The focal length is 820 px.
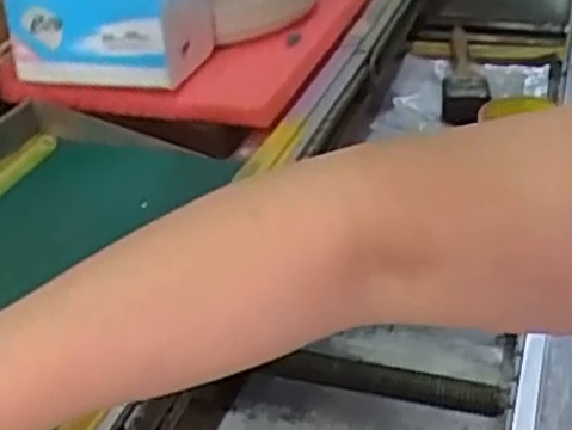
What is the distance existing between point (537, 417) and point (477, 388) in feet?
0.397

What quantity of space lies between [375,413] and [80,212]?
0.802 feet

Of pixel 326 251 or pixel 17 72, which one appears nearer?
pixel 326 251

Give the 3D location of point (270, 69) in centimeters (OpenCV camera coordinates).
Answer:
(-1.3, -11.9, 67.1)

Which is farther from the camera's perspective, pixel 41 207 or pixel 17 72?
pixel 17 72

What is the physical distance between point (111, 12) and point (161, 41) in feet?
0.147

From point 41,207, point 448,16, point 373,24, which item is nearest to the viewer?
point 41,207

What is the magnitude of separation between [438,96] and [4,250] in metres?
0.447

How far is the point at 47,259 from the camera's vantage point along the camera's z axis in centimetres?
56.0

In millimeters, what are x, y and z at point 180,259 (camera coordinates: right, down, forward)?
(-41, 17, 316)

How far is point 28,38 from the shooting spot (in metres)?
0.620

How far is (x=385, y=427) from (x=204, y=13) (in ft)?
1.186

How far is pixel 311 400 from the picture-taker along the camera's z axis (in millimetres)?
531

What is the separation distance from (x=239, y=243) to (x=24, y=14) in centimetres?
38.5

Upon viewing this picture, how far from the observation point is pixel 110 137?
603mm

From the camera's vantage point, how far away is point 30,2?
0.612m

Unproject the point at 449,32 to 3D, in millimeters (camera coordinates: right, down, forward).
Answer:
(178, -199, 883)

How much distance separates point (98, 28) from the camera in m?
0.600

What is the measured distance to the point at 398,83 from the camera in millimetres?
813

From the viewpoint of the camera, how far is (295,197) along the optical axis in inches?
12.41

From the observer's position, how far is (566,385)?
38.5cm

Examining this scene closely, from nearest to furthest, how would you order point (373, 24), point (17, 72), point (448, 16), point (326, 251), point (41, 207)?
point (326, 251), point (41, 207), point (17, 72), point (373, 24), point (448, 16)

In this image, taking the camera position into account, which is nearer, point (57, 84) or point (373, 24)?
point (57, 84)
